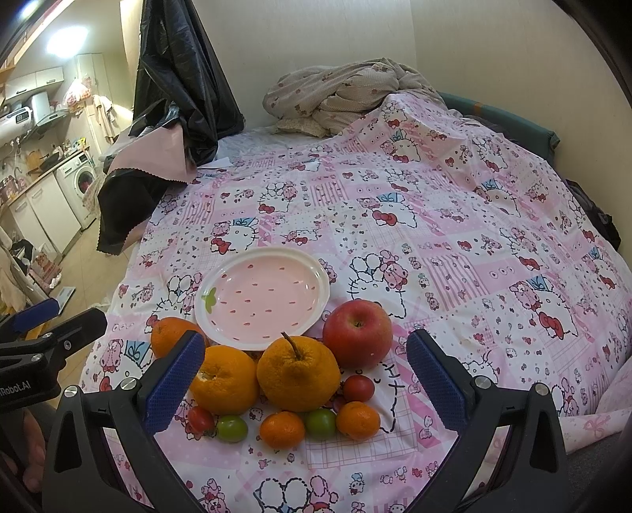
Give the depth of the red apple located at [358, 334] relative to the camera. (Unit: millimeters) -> That's 241 millimeters.
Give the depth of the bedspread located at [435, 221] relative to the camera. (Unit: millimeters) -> That's 436 millimeters.
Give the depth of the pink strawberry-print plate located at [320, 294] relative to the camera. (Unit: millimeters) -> That's 338 millimeters.
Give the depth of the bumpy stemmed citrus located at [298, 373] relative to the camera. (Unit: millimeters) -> That's 192 millimeters.
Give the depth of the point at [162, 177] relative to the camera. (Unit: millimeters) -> That's 518 millimeters.
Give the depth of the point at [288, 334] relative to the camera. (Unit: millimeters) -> That's 307 millimeters.
